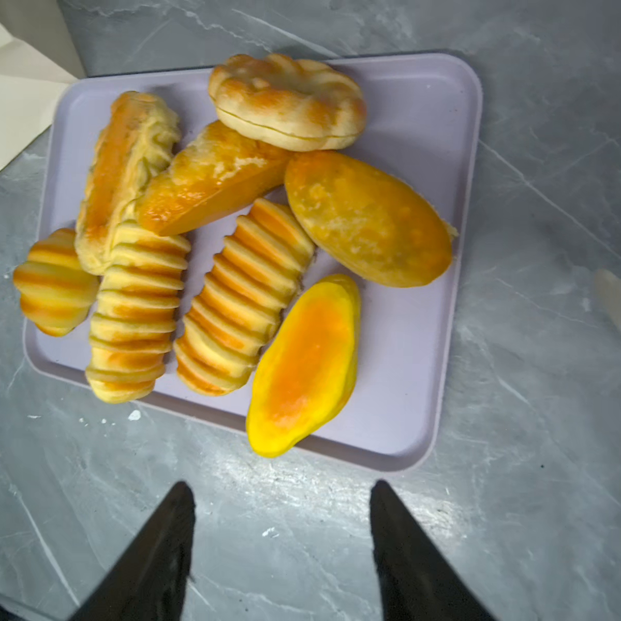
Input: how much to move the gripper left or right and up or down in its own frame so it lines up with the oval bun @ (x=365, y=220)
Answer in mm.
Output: Right: 55 millimetres, then up: 34 millimetres
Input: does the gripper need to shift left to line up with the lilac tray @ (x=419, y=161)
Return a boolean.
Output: False
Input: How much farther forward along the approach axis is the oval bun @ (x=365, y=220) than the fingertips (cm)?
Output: 14.3 centimetres
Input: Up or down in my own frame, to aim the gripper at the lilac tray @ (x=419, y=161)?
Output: Up
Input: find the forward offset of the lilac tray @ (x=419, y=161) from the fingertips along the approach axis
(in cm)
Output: 20.1 centimetres
